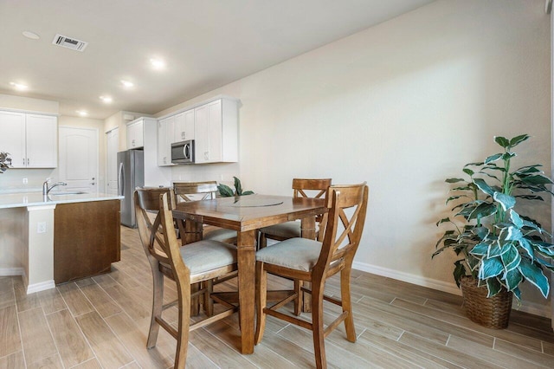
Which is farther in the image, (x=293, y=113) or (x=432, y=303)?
(x=293, y=113)

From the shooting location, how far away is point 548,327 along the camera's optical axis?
5.84 feet

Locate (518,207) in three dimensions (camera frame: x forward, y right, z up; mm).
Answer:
(2016, 1855, -177)

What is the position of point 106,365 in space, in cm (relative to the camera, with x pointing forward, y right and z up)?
(146, -94, -100)

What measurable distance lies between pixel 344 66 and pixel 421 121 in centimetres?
107

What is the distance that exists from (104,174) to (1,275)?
4.46m

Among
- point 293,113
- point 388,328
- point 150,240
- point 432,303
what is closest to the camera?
point 150,240

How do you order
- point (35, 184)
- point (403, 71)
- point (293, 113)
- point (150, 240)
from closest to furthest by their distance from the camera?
point (150, 240)
point (403, 71)
point (293, 113)
point (35, 184)

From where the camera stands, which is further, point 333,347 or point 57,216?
point 57,216

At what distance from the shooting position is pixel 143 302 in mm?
2193

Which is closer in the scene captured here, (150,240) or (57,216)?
(150,240)

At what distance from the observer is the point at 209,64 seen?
11.9 feet

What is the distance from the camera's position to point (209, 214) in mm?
1471

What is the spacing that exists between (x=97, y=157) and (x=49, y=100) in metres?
1.85

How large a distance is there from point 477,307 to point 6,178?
737cm

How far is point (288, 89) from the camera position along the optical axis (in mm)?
3496

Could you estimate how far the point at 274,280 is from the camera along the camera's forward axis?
264 cm

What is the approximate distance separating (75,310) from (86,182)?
18.5 feet

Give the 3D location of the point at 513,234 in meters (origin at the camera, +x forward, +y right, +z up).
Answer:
(1.53, 1.38, -0.29)

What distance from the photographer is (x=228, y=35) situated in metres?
2.87

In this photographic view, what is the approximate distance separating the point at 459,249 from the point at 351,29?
2.36 m

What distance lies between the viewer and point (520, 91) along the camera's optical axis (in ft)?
6.50

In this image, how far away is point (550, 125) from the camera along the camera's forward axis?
1.87m
